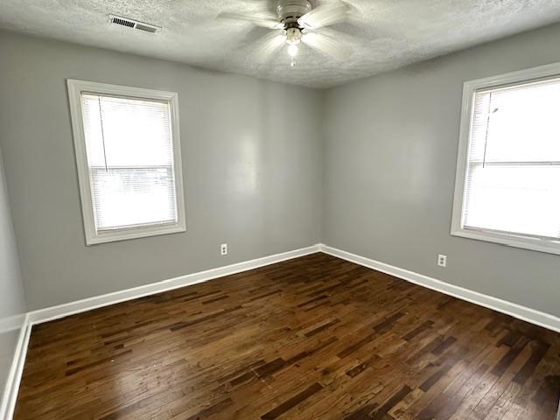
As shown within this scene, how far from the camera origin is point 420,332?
2.41 metres

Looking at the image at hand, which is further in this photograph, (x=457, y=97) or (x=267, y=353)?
(x=457, y=97)

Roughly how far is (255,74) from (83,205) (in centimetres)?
246

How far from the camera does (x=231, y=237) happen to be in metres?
3.74

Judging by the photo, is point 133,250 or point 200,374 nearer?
point 200,374

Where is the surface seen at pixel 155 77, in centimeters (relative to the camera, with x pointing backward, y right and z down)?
(-299, -133, -142)

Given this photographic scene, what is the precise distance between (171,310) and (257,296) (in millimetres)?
903

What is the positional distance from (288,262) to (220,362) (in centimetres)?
222

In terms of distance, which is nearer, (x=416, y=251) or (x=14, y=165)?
(x=14, y=165)

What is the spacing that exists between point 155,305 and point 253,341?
4.09 feet

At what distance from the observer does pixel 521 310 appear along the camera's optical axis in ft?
8.57

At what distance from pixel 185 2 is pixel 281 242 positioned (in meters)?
3.10

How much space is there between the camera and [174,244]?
330 cm

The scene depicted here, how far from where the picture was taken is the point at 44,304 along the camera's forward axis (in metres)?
2.65

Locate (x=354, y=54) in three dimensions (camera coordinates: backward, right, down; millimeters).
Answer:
(-2916, 778, -1616)

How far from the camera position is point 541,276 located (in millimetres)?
2498

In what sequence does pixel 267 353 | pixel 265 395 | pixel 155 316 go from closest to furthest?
pixel 265 395, pixel 267 353, pixel 155 316

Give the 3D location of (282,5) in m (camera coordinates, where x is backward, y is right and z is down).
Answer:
(-1.90, 0.01, -1.38)

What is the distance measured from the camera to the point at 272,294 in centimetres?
316

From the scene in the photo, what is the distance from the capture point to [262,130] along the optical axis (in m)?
3.86

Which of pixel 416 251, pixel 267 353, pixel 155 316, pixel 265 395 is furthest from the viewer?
pixel 416 251

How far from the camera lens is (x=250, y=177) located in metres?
3.83

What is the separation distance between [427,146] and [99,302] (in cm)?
394
